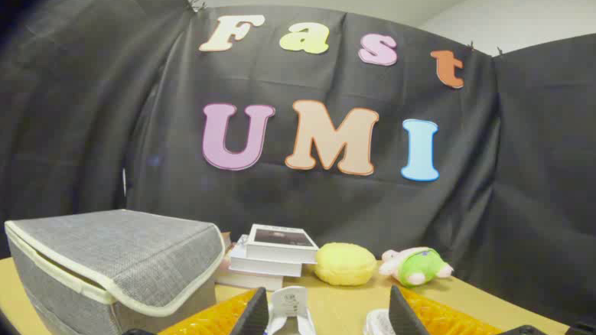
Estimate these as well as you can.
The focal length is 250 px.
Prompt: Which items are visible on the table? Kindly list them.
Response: Grey container, stacked boxes, yellow rounded object, green and pink toy, white objects

Prompt: The spot at column 548, row 174 and the point @ column 346, row 264: which is further from the camera?
Response: spot at column 548, row 174

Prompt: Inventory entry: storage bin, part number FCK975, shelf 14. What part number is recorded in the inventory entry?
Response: FCK975

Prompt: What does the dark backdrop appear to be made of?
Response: It appears to be made of fabric.

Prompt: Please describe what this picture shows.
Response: A gripper's fingers are seen before a table holding a grey box-like container, stacked white boxes and soft-looking toys, with a dark cloth backdrop bearing colourful letters behind it.

Prompt: How distant is the spot at column 548, row 174 from the point @ column 346, row 264? (in inches)
Response: 38.8

